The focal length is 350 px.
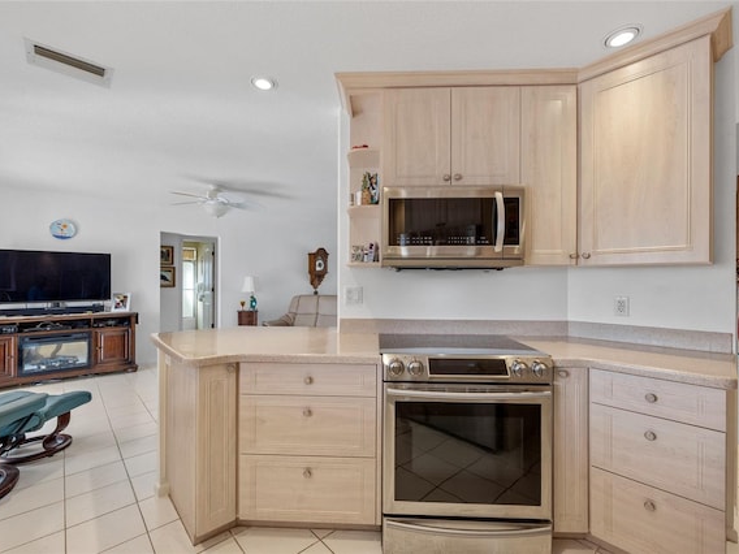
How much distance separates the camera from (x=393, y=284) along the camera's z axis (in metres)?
2.24

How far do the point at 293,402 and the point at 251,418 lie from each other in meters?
0.20

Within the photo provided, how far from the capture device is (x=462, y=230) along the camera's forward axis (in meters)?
1.87

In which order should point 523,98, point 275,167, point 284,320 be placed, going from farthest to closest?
point 284,320, point 275,167, point 523,98

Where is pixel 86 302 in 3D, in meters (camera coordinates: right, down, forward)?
(-3.59, 0.32, 4.40)

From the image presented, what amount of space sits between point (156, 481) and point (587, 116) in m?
3.11

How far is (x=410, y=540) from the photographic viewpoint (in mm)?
1497

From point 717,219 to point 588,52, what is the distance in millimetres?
1003

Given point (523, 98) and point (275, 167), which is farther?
point (275, 167)

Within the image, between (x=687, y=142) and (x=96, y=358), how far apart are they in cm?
560

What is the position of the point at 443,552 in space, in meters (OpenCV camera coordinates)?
(0.31, 1.16, 1.49)

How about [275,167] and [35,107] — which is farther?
[275,167]

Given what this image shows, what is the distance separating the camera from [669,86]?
166 cm

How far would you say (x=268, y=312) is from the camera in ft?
20.1

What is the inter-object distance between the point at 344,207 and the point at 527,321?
1.34 m

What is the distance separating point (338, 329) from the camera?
2249mm

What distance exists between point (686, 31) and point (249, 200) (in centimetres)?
457

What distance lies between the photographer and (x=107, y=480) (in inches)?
80.7

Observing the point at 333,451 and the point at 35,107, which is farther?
the point at 35,107

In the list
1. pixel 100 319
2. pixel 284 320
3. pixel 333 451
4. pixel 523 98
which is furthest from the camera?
pixel 284 320

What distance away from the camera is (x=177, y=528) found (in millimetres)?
1647

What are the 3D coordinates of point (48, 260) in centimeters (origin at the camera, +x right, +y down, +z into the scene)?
(-380, -19, 410)

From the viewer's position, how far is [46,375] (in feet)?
12.7
